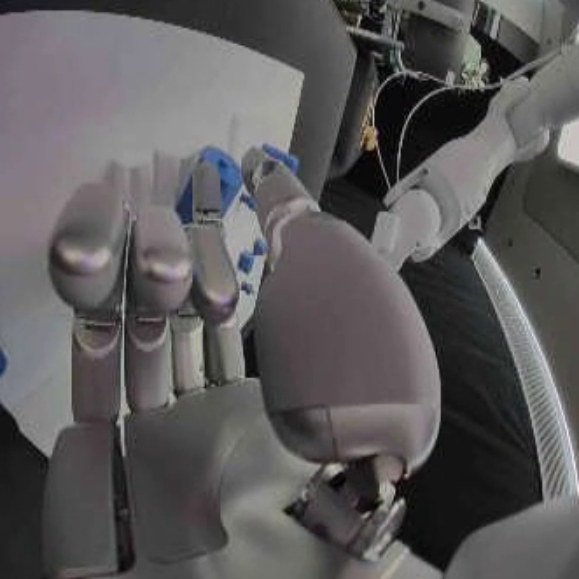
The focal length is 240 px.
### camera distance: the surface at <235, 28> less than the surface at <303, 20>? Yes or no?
yes

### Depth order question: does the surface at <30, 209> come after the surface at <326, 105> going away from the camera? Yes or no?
no

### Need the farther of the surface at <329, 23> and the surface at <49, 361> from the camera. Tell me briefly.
It's the surface at <329, 23>.

